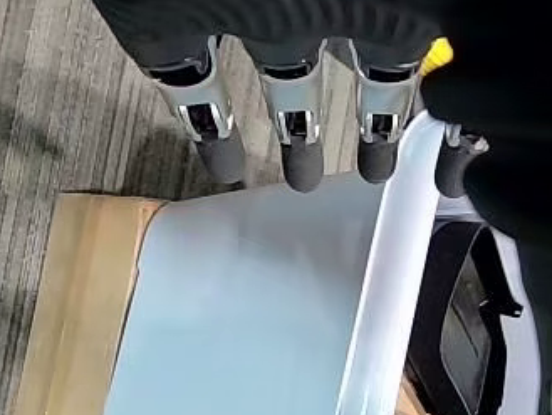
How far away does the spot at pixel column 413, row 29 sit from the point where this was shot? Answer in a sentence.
The distance from the camera to the spot at pixel column 413, row 29 is 9.2 centimeters.

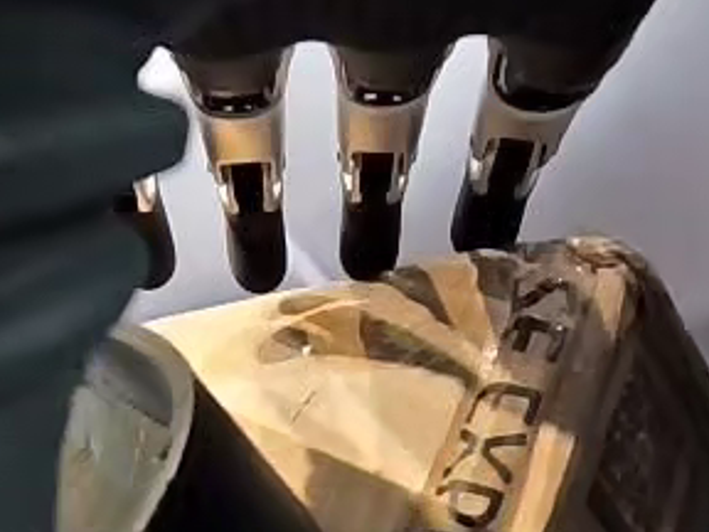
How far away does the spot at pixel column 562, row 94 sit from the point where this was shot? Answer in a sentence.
The distance from the camera to the spot at pixel column 562, row 94 is 12.0 centimeters.

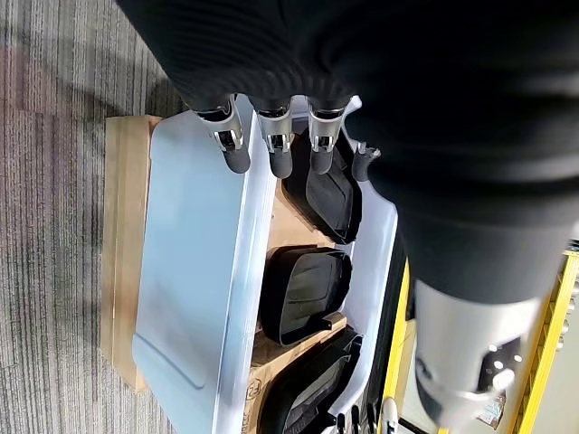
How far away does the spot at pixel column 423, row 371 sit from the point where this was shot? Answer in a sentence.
The distance from the camera to the spot at pixel column 423, row 371 is 7.5 centimeters.

